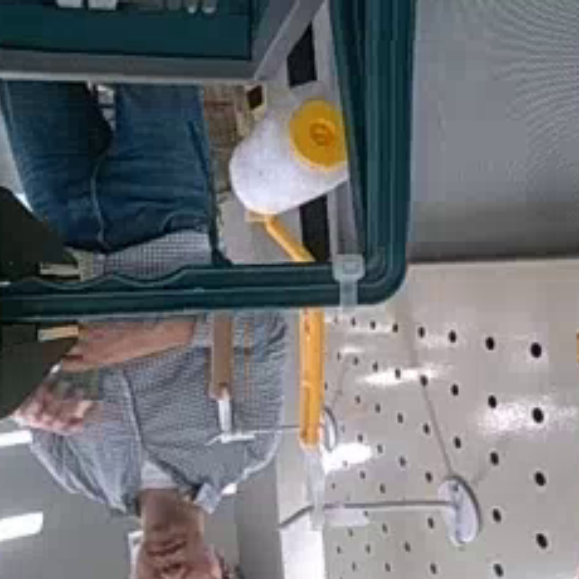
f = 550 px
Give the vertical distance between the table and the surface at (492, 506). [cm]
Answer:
Its height is 2.9 centimeters.
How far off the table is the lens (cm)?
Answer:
The camera is at 20.9 centimeters.
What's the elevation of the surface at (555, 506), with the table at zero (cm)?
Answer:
Its height is 2.9 centimeters.
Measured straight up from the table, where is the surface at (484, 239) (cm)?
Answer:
It's 0.0 centimeters up.
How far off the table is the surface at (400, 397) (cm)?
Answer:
Its height is 3.0 centimeters.
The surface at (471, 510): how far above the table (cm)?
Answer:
It's 3.1 centimeters up.
